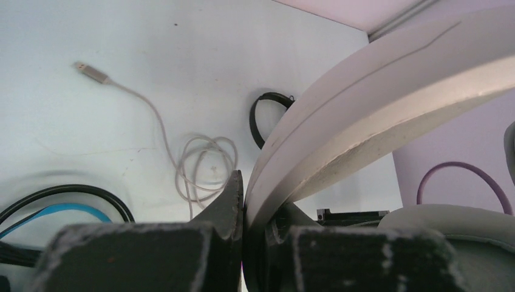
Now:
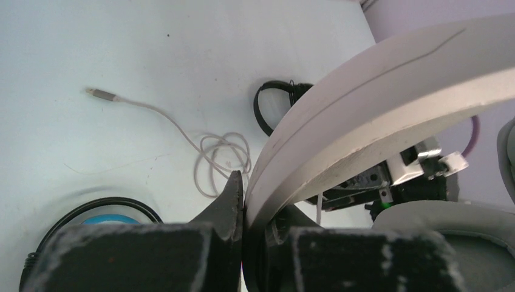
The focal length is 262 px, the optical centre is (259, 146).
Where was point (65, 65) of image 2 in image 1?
[58, 33]
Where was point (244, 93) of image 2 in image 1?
[242, 99]
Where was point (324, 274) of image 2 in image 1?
on the gripper
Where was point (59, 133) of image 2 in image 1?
[36, 105]
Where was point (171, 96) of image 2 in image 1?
[167, 88]
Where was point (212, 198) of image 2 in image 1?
[191, 202]
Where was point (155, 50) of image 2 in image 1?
[159, 37]
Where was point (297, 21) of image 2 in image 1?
[306, 38]
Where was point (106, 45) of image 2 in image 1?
[108, 22]
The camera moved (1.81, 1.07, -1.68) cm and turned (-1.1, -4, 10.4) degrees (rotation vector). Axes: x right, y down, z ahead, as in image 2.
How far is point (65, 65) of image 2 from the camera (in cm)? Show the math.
Match in image 1: (58, 33)
Lens distortion: small
Corrected for the turn = (58, 33) rotated by (1.1, 4, -10.4) degrees = (68, 68)
Shift in x = 68 - 65 = 3 px, too small to triangulate
Estimated depth ~ 45.4 cm
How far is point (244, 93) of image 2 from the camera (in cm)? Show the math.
Match in image 1: (242, 99)
Lens distortion: small
Corrected for the turn = (242, 99) rotated by (1.1, 4, -10.4) degrees = (252, 96)
Shift in x = 252 - 244 = 8 px, too small to triangulate
Estimated depth ~ 59.0 cm
